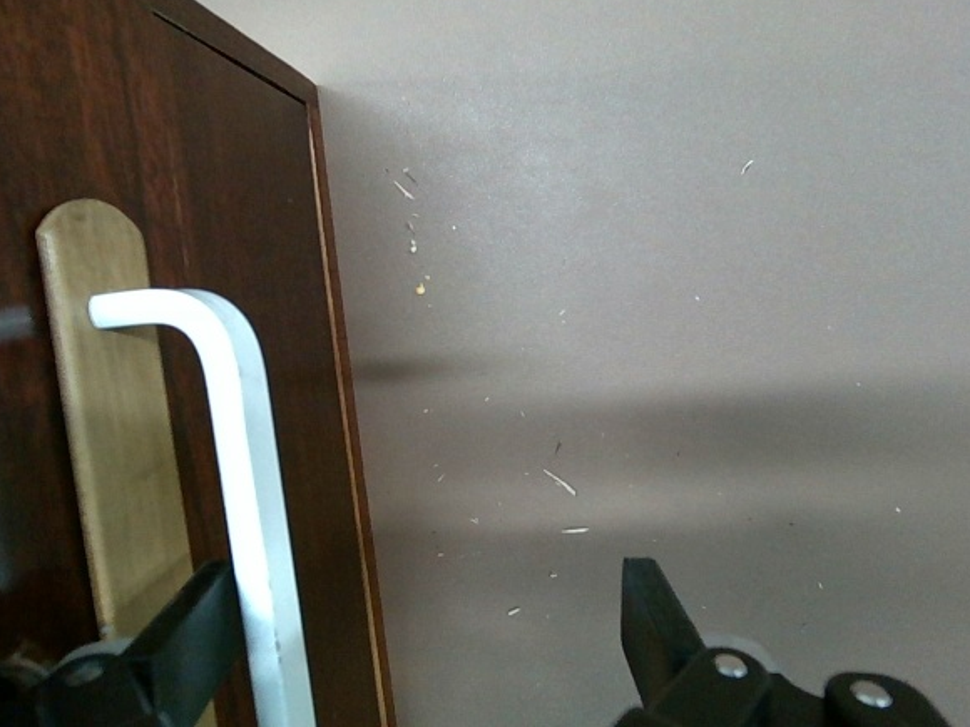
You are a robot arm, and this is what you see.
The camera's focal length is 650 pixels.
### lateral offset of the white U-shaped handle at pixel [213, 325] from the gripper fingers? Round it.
Left by 0.04 m

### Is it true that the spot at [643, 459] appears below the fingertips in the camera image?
No

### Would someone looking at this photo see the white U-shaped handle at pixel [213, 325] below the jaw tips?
No

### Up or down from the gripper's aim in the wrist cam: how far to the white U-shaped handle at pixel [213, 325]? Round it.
Up by 0.07 m

